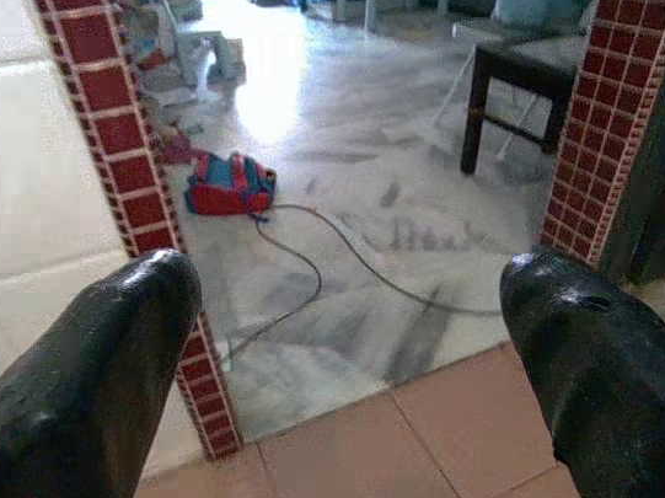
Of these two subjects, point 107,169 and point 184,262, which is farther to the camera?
point 107,169

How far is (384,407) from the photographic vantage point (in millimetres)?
969

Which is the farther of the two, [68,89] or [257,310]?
[257,310]

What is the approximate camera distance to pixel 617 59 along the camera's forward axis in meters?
0.91

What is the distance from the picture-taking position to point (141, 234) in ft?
2.06

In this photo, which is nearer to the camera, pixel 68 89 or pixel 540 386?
pixel 540 386

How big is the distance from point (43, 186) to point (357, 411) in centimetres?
67.4

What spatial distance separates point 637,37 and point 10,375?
1053mm

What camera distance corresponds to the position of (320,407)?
0.96m

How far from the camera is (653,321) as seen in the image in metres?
0.07

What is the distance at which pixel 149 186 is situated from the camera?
600mm

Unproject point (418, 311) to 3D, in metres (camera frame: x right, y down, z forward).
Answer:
(0.193, 0.141, 1.136)

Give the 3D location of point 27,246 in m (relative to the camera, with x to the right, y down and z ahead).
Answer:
(-0.364, -0.003, 0.585)

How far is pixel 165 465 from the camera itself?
2.914ft

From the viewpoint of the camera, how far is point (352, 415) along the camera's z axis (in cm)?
95.9

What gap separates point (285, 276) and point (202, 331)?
19.19 inches

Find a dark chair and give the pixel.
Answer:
(514, 81)

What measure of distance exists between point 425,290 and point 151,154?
75.9 centimetres
